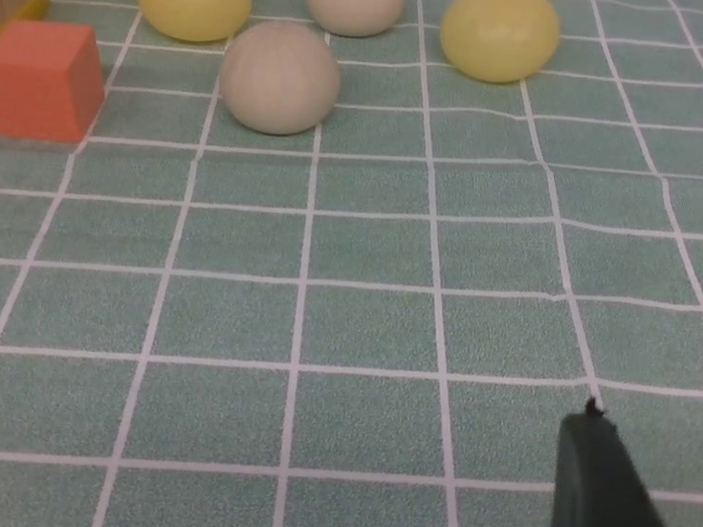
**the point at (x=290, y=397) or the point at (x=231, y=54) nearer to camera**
the point at (x=290, y=397)

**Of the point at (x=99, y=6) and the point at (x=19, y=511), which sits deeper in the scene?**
the point at (x=99, y=6)

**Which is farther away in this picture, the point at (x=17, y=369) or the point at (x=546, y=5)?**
the point at (x=546, y=5)

